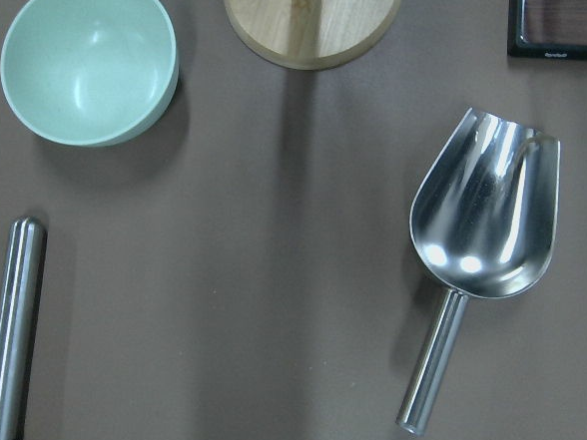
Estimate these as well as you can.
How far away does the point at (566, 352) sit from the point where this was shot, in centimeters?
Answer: 34cm.
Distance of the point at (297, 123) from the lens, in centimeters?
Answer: 37cm.
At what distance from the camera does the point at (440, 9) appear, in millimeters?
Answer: 376mm.
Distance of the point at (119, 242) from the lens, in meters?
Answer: 0.37m.
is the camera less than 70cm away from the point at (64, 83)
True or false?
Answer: True.
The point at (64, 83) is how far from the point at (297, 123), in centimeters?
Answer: 19cm.
